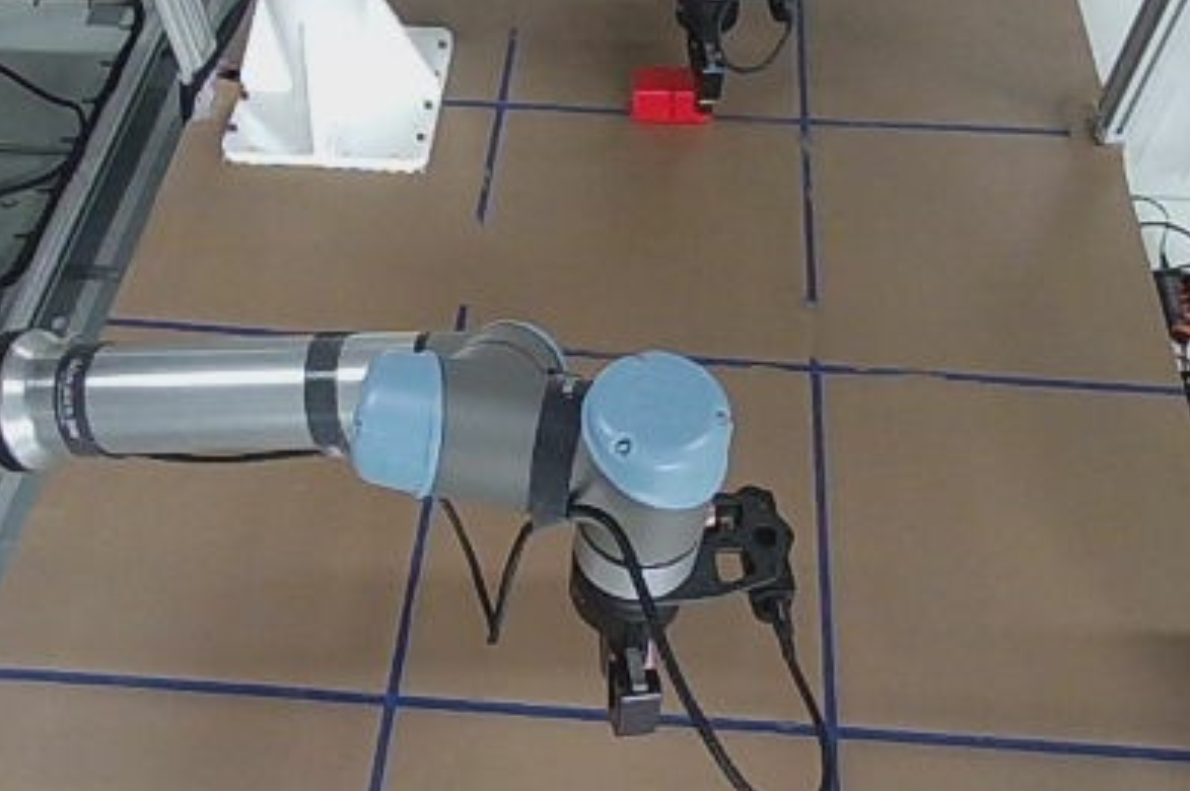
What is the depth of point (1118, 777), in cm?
98.3
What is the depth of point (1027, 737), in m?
1.004
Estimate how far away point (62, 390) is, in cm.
71.4
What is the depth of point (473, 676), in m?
1.039
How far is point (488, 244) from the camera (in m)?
1.343
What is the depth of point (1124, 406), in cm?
120.9
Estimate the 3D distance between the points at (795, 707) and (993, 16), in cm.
106.4
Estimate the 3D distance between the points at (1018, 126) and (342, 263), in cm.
87.9
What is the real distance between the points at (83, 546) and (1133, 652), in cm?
101.8
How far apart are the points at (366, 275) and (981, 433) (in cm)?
71.1
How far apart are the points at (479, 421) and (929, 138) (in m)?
1.061
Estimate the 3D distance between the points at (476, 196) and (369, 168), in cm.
14.1
